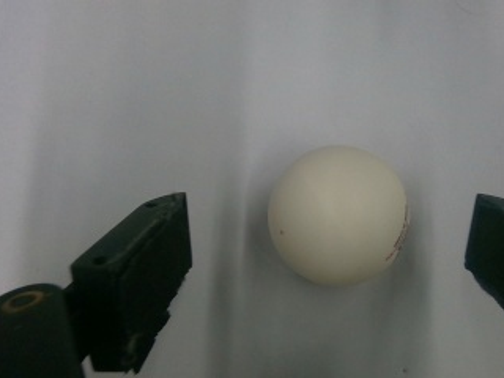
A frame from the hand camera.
- will need to grip the cream-white ball at (337,214), how wide is it
Report lengths in cm. Format: JSON
- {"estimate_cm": 3.7}
- the depth at the cream-white ball at (337,214)? Report lengths in cm. Format: JSON
- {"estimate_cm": 8.5}
